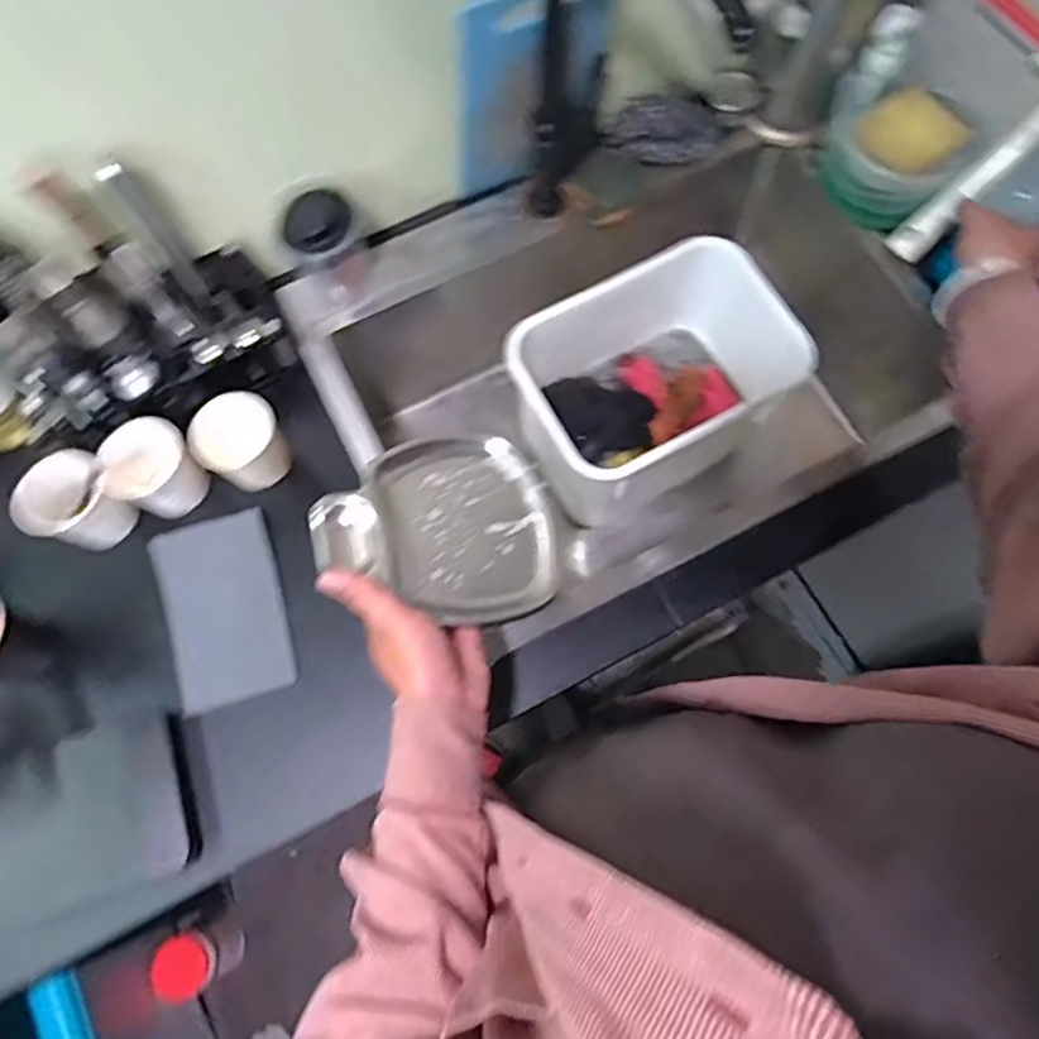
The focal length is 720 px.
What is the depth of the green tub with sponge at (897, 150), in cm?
74.3
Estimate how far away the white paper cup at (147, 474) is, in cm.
65.5
